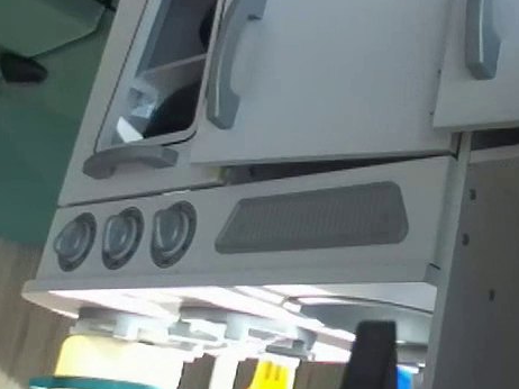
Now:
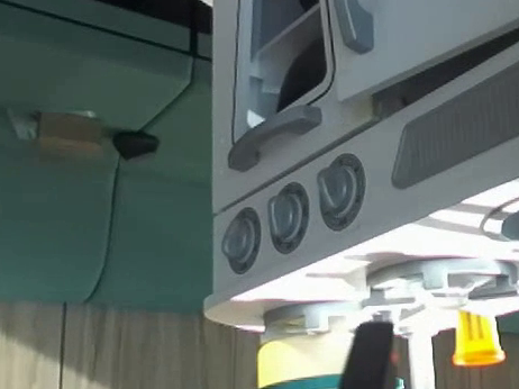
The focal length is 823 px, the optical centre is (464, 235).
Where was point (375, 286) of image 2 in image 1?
[184, 318]
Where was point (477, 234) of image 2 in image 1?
[279, 307]
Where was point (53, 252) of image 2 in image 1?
out of view
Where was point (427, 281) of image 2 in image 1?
[229, 330]
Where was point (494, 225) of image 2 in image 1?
[293, 306]
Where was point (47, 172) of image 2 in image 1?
out of view
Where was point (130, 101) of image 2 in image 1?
[29, 28]
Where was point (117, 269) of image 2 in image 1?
out of view
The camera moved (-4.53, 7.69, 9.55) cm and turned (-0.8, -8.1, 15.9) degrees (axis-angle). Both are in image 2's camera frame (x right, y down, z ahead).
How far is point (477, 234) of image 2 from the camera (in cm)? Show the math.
Match in image 1: (279, 307)
Lens distortion: small
Corrected for the turn = (279, 307) rotated by (0.8, 8.1, -15.9) degrees = (421, 325)
Parallax in y = 325 − 234 = 91 px
Pixels from centre = 325 − 235 = 90 px
Depth = (focal length × move down − pixels from centre × move ahead) ÷ parallax = (823 × 7.69 − 90 × 9.55) ÷ 91 = (6328.87 − 859.5) ÷ 91 = 5469.37 ÷ 91 = 60.1 cm
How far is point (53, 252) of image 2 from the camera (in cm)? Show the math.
Match in image 1: out of view, so can't triangulate
Depth by eye ≈ 241.5 cm
